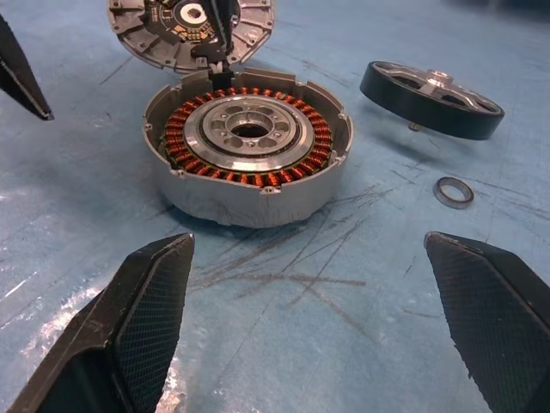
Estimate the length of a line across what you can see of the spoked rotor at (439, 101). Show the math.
Physical size ≈ 7.9 cm
Opposite edges: (363, 76), (499, 122)
Size in the image = sqrt((499 - 363)^2 + (122 - 76)^2) = 144 px
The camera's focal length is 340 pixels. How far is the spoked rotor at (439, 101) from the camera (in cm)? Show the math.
Distance from the camera = focal length * physical size / size in the image = 340 * 7.9 / 144 = 18.7 cm
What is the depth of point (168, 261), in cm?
8.0
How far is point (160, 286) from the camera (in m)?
0.075
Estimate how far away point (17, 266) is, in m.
0.133
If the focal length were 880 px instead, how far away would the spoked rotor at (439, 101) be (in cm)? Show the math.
Distance from the camera = focal length * physical size / size in the image = 880 * 7.9 / 144 = 48.3 cm
